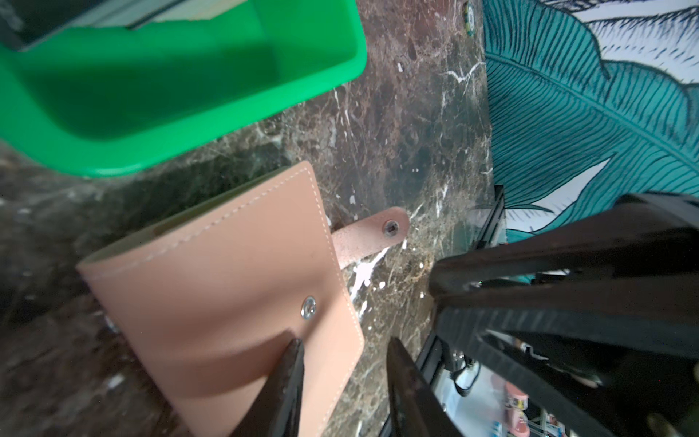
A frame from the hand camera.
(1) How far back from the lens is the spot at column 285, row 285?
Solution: Approx. 93 millimeters.
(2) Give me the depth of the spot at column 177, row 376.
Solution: Approx. 69 millimeters.
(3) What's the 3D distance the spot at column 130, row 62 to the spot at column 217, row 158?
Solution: Approx. 34 millimeters.
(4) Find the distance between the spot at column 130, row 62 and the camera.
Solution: Approx. 72 millimeters.
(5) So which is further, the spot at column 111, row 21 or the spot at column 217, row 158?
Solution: The spot at column 217, row 158.
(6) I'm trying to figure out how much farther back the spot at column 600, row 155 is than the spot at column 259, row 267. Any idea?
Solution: Approx. 339 millimeters.
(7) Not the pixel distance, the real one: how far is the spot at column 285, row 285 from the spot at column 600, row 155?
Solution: Approx. 586 millimeters.
